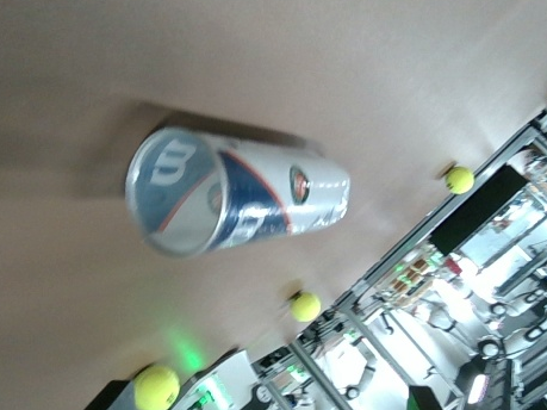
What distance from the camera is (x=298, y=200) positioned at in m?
0.353

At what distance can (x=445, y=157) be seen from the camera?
0.973m

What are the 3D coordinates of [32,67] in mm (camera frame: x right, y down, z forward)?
(-104, -59, 209)

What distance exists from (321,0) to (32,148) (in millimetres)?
193

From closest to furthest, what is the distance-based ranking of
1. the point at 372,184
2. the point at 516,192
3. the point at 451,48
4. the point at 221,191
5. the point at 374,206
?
the point at 221,191 < the point at 451,48 < the point at 372,184 < the point at 374,206 < the point at 516,192

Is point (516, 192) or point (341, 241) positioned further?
point (516, 192)

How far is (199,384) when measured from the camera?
3.163 ft

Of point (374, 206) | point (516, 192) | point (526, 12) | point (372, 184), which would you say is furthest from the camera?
point (516, 192)

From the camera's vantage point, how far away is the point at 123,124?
0.270 metres

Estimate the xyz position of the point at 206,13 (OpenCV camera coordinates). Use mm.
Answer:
(-34, -99, 249)

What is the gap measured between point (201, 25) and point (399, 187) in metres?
0.696

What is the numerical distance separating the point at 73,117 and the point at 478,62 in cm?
54.8

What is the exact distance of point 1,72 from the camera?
0.201 m

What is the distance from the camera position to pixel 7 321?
342mm

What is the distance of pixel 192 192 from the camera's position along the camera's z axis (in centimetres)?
29.1

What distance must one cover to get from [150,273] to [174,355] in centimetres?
34.1

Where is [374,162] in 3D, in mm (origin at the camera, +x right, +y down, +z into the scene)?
(143, -59, 647)

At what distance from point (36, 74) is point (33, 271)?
15.9cm

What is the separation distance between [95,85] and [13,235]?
0.109 metres

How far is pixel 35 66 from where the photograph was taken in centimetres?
20.8

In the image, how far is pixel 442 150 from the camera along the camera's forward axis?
88.8 cm

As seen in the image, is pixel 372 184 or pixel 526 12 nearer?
pixel 526 12

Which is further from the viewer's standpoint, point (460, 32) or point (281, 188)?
point (460, 32)
